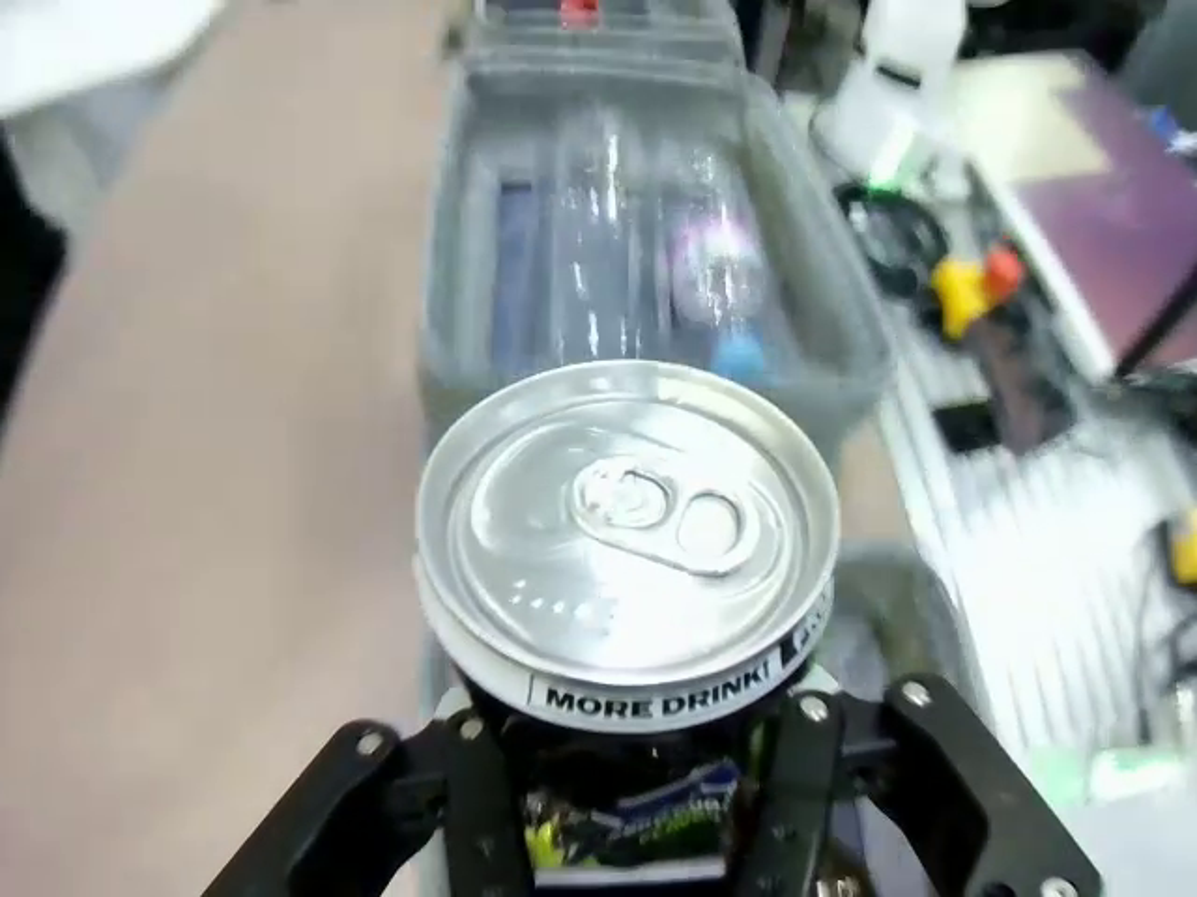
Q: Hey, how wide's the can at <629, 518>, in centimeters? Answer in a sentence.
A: A gripper closing on the can at <629, 518> needs an opening of about 6.3 centimeters.
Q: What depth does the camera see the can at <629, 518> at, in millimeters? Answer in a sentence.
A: The can at <629, 518> lies at roughly 100 millimeters from the camera.
